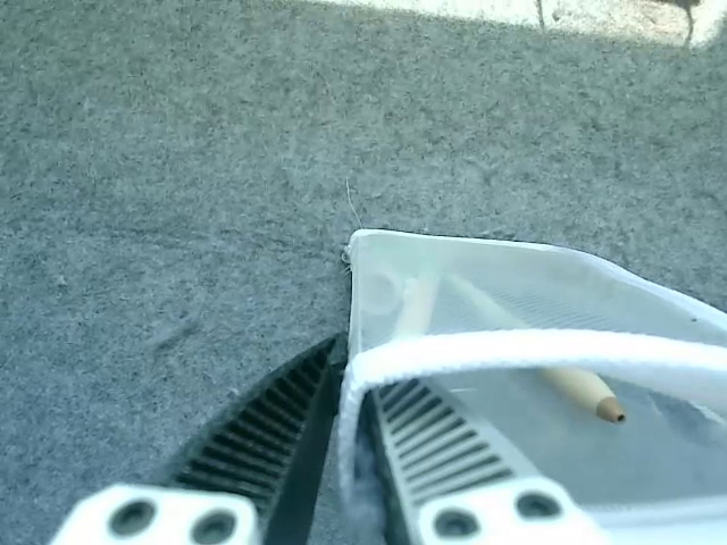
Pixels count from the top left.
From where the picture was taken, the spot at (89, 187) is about 31.0 cm away.
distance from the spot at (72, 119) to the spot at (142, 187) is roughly 6.7 cm
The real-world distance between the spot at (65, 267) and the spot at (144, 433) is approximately 10.7 cm.
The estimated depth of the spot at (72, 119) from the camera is 32.1 cm.
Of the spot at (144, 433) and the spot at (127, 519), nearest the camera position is the spot at (127, 519).
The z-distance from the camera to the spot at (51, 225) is 30.6 cm.
